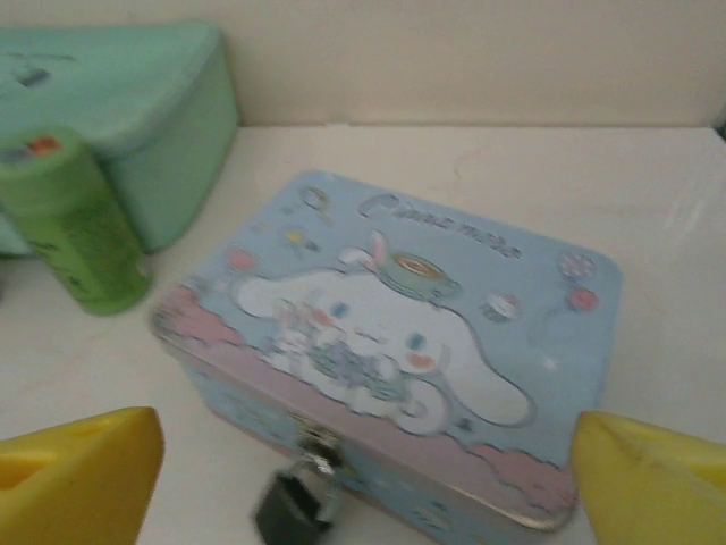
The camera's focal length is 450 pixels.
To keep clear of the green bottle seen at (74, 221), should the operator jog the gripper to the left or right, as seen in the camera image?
right

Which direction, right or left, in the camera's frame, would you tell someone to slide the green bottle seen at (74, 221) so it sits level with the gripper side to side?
right

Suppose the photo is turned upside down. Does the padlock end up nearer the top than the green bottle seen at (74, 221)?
yes

